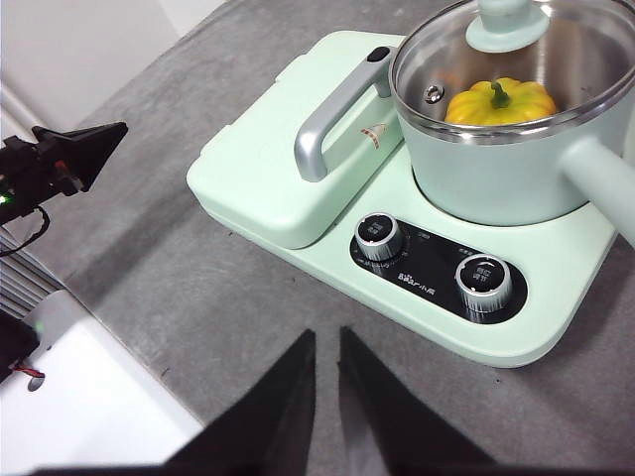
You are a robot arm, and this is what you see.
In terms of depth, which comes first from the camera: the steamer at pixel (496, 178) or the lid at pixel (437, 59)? steamer
